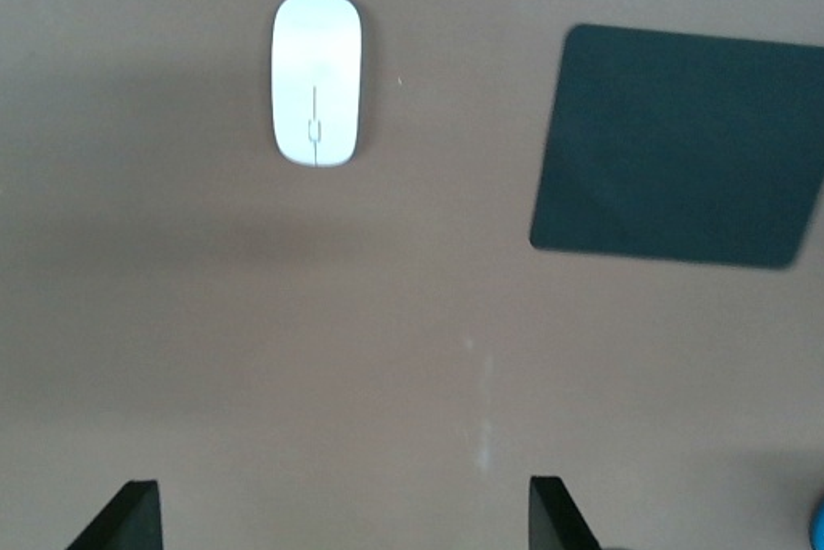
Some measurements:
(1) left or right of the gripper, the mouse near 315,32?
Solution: Left
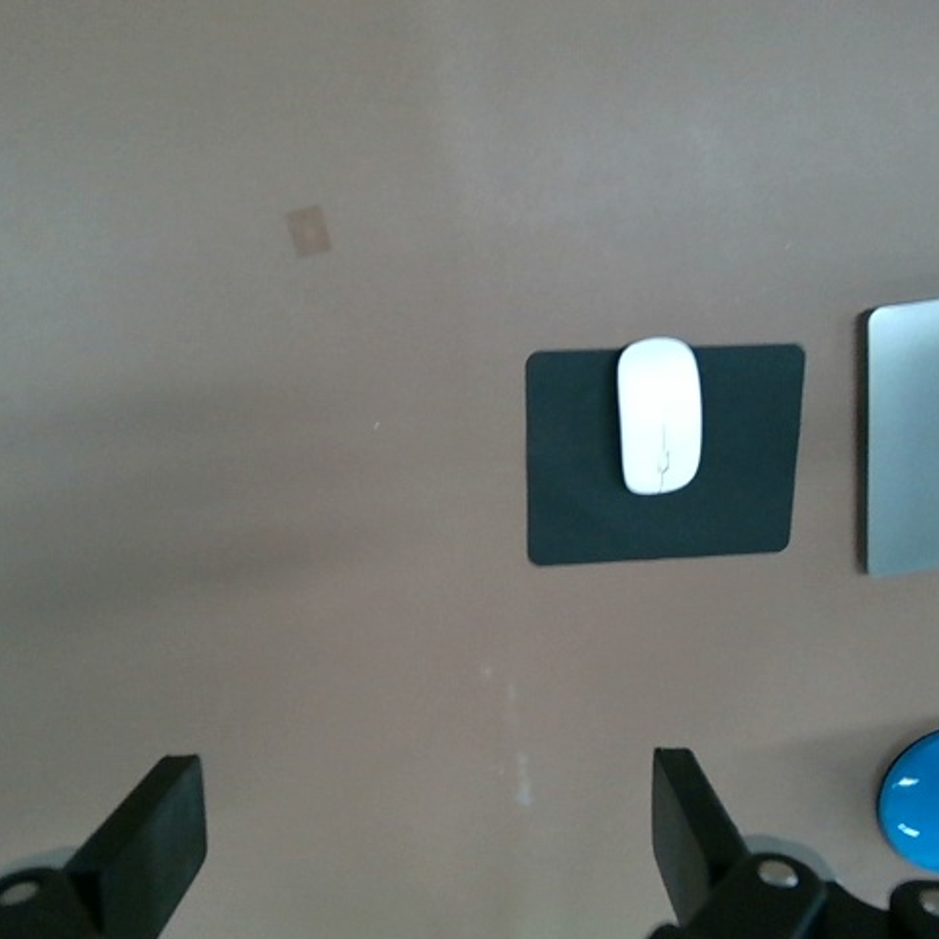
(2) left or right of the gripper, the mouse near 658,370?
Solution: Right
